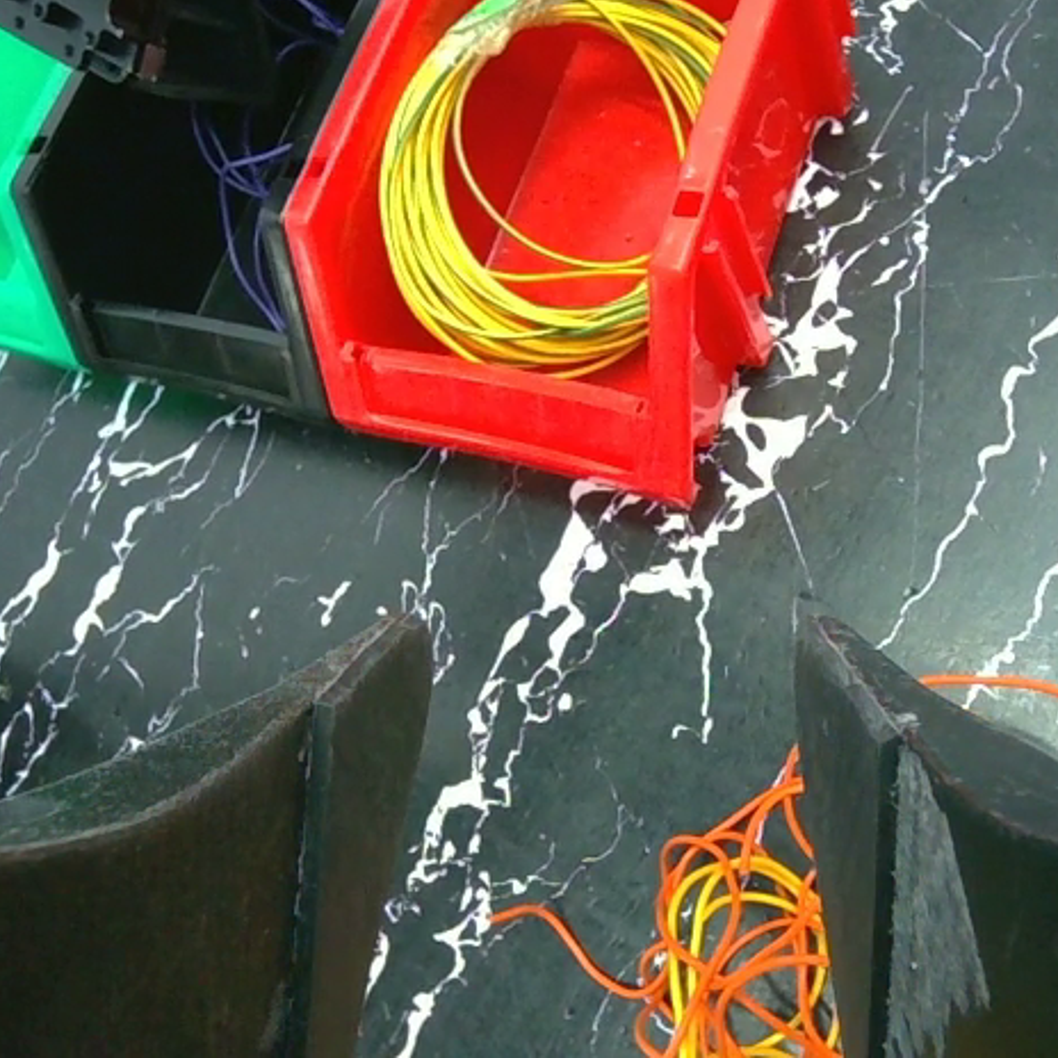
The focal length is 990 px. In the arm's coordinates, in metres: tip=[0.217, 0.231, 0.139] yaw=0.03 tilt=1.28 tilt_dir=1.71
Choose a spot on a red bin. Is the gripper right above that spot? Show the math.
Red bin: at (571, 144)
Spot straight below the gripper: (790, 756)
Gap right in the image: about -0.061 m
Gap up in the image: about 0.212 m
Image right, in the arm's axes = (cos(yaw), sin(yaw)) = (cos(0.03), sin(0.03)) = (1.000, 0.030)
Image up, in the arm's axes = (-sin(yaw), cos(yaw)) = (-0.030, 1.000)
Move = gap right * image right + gap up * image up = -0.061 * (1.000, 0.030) + 0.212 * (-0.030, 1.000) = (-0.067, 0.210) m
New position = tip + move = (0.217, 0.231) + (-0.067, 0.210) = (0.150, 0.441) m
Length of the move = sqrt((-0.067)^2 + 0.210^2) = 0.220 m
Lined up (within 0.02 m)? 0.220 >= 0.02, so no
